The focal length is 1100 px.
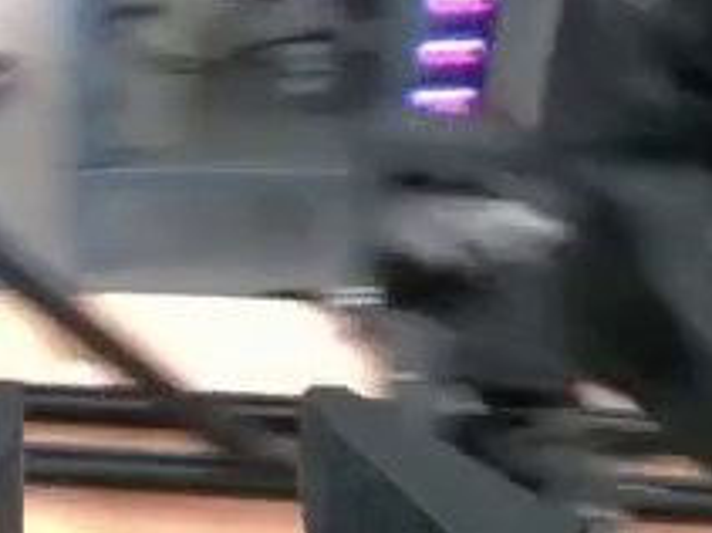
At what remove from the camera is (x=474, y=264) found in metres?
0.296

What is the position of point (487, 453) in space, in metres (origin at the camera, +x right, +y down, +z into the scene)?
(0.070, 0.108, 0.676)

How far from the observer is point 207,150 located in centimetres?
207.4

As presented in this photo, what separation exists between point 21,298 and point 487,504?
0.536m

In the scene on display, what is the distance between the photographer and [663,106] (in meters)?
0.282

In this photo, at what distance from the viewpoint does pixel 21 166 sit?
7.689 feet

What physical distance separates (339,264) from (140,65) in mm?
609

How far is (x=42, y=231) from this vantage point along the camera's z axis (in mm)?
2174

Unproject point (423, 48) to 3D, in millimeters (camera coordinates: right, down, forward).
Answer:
(101, -365, 1918)

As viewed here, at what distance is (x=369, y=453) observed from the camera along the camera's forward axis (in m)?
0.091

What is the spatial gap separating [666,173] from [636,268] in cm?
2.4

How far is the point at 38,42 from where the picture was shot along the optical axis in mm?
2732

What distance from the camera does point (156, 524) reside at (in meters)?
0.665

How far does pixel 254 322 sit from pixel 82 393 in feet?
0.501

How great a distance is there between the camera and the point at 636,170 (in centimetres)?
26.9

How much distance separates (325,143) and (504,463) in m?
1.498

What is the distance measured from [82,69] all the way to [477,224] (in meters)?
1.657

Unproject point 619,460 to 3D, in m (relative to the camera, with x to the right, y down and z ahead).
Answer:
(0.154, 0.119, 0.739)
